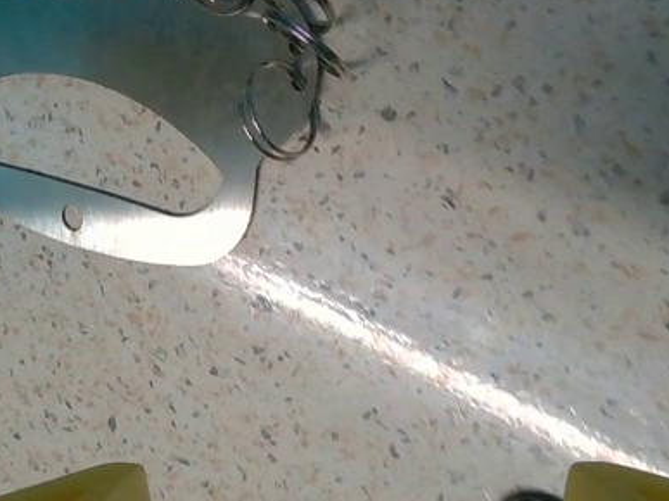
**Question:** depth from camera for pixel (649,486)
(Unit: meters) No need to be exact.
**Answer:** Roughly 0.08m.

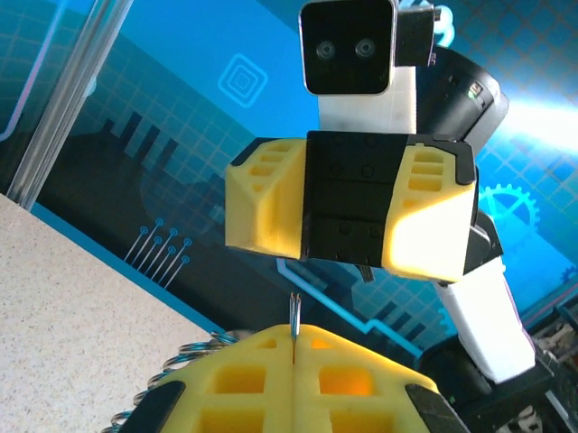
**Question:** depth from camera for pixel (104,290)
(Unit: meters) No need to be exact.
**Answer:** Roughly 0.69m.

